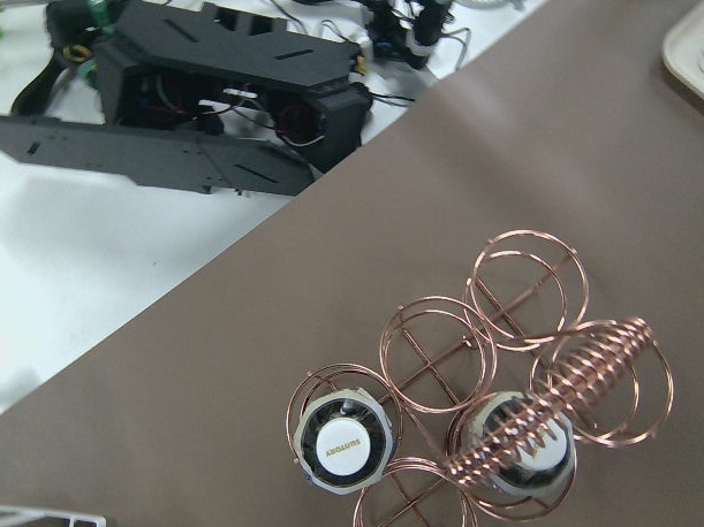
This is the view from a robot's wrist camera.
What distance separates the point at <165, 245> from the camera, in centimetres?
64.9 cm
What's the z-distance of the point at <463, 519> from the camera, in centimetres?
46.7 cm
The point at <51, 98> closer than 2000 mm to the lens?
yes
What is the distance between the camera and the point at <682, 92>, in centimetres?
55.7 cm
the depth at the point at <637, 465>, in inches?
18.5 in
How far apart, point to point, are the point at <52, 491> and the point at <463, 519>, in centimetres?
38.6 cm
